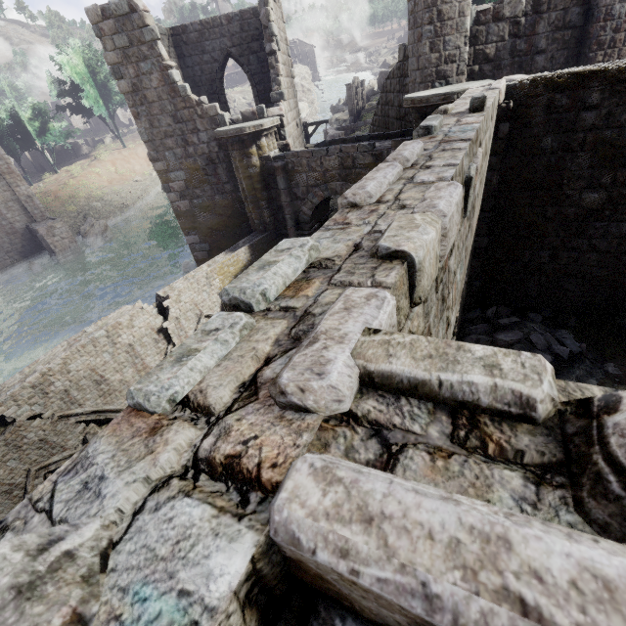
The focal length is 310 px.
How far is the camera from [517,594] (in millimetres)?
496

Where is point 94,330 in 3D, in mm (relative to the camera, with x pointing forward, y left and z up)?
(9383, 6553, -513)

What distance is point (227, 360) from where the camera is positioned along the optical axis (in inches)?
48.9

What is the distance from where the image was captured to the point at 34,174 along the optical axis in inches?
1953

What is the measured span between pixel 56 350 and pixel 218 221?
853 cm

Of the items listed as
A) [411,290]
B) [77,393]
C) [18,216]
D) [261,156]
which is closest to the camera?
[411,290]

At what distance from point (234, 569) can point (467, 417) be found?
25.9 inches

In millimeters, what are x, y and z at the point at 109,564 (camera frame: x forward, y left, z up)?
(705, 459, -567)

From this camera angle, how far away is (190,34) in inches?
598

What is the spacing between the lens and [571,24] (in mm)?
9289

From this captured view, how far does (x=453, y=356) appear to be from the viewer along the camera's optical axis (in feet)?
3.01

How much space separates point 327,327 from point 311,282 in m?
0.53

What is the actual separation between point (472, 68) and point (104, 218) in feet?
122

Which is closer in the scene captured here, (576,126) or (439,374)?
(439,374)

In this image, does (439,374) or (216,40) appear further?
(216,40)

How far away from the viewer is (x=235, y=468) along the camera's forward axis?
2.76 feet

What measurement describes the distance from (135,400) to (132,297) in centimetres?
2532

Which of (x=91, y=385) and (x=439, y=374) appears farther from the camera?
(x=91, y=385)

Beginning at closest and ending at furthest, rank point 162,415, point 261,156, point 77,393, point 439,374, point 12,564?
point 12,564, point 439,374, point 162,415, point 77,393, point 261,156

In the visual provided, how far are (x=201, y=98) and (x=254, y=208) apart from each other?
442 centimetres

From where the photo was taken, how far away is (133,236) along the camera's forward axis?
103 ft

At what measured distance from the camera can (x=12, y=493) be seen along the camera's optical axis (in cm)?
805

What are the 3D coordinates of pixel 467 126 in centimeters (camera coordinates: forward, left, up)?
(402, -198, 240)
